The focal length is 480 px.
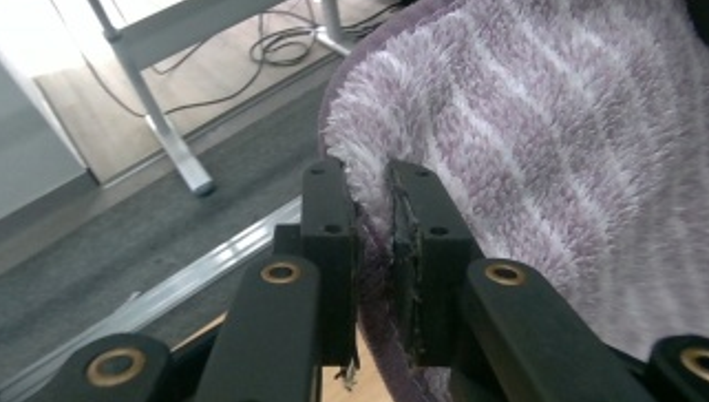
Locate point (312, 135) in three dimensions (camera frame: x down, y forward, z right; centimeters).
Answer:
(-21.2, 156.9, -13.9)

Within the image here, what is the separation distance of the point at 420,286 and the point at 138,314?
4.145ft

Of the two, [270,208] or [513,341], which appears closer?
[513,341]

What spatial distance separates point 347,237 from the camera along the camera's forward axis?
0.081m

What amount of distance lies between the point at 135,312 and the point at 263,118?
78.6cm

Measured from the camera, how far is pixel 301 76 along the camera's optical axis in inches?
71.53

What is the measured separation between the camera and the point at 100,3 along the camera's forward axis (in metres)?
1.273

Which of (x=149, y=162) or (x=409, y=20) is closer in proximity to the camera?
(x=409, y=20)

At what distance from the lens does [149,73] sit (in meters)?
1.970

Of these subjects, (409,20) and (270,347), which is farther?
(409,20)

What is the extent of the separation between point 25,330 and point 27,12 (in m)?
1.361

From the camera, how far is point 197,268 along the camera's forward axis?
49.42 inches

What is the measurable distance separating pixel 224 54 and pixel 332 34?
475 mm

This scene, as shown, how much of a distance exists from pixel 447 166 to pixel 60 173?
159.3 cm

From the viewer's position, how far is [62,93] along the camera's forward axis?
6.359 feet

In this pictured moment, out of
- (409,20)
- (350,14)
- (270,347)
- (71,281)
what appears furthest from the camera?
(350,14)

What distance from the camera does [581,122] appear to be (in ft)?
0.448

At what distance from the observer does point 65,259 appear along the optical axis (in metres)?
1.339

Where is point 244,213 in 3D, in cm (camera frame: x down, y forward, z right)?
(3.6, 137.5, -32.0)

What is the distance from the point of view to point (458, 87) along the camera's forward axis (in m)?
0.131

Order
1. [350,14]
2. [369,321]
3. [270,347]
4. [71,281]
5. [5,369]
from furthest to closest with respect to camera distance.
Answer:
[350,14]
[71,281]
[5,369]
[369,321]
[270,347]

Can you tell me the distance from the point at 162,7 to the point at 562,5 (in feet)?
5.125

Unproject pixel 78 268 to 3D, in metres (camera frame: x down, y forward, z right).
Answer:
(0.190, 1.309, -0.777)
